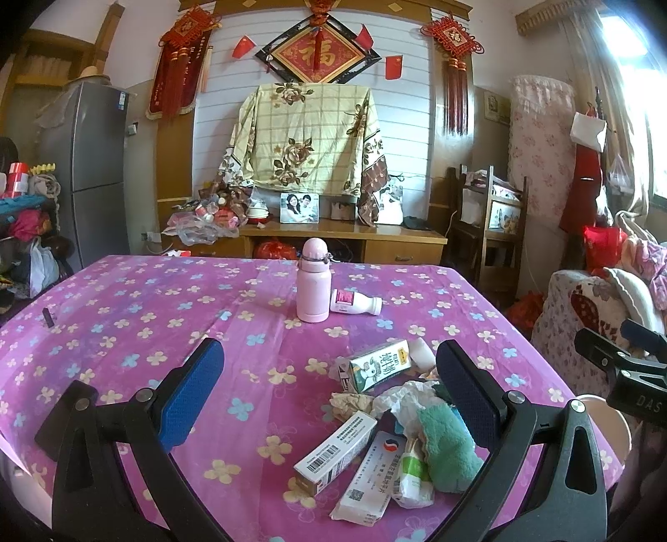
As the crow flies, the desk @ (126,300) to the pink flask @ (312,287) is 51.4 centimeters.
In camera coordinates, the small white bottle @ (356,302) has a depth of 54.1 centimeters.
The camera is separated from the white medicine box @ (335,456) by 20.4 centimeters.
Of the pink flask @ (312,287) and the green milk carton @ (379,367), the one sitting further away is the pink flask.
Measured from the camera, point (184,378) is 7.5 centimeters away.
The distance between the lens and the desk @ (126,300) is 52.5 centimeters.
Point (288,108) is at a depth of 138.3 centimeters.
